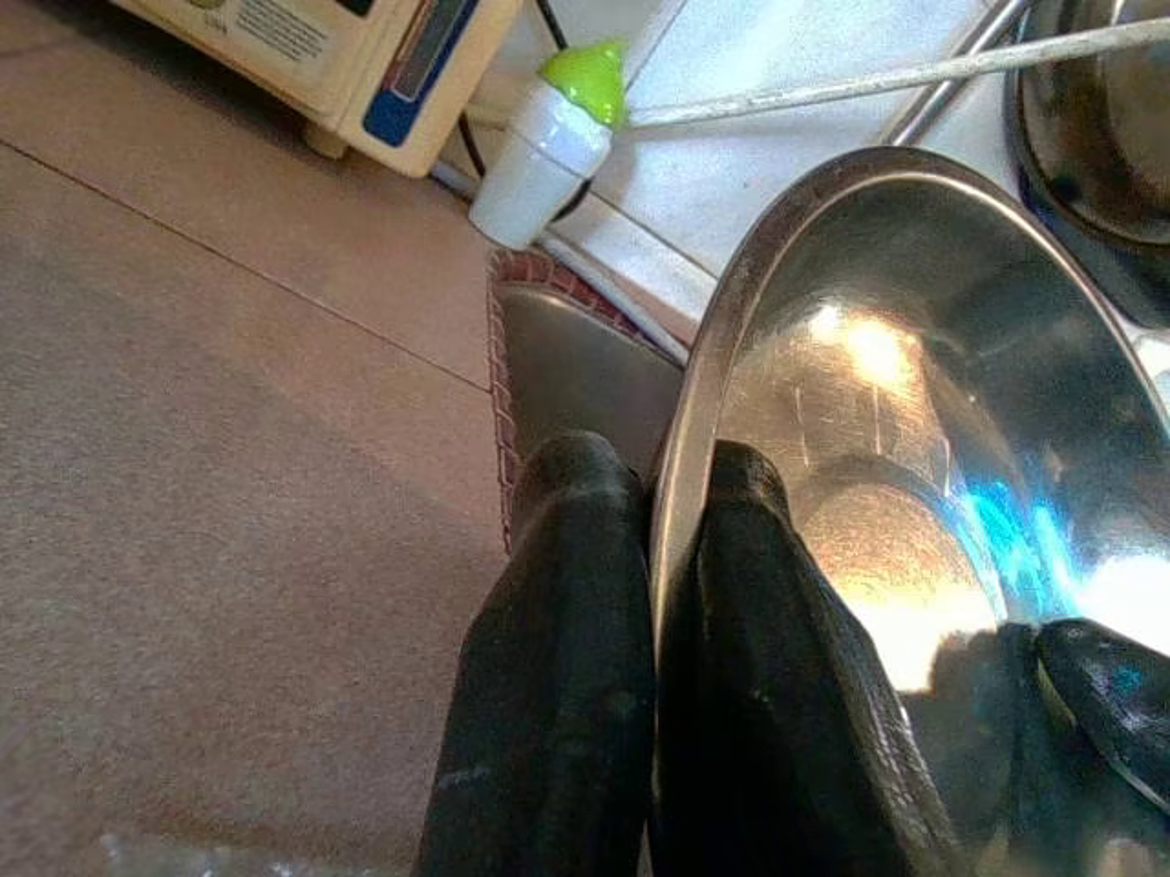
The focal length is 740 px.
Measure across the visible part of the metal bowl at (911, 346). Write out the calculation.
True size ≈ 10.2 cm
Opposite edges: (911, 150), (911, 689)
Apparent size = 689 - 150 = 539 px
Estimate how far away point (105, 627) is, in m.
0.116
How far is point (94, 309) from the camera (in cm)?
16.7
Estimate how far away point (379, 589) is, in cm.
15.9
